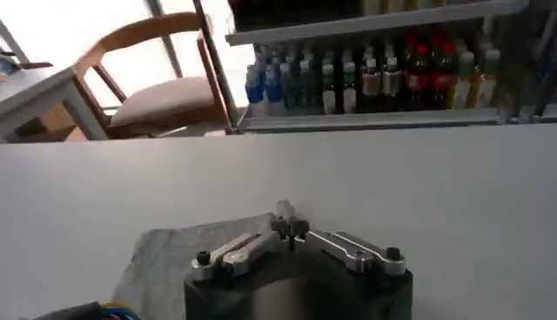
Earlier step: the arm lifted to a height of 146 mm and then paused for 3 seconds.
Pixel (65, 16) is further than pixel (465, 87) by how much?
85.4 centimeters.
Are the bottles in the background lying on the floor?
No, the bottles are standing on a shelf.
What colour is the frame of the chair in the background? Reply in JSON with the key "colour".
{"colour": "brown"}
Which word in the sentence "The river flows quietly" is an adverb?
The adverb is "quietly".
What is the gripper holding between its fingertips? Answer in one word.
Cloth
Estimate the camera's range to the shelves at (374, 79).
97.3 centimeters.
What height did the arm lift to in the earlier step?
The arm lifted to a height of 146 mm.
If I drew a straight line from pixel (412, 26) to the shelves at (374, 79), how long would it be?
25.1 centimeters.
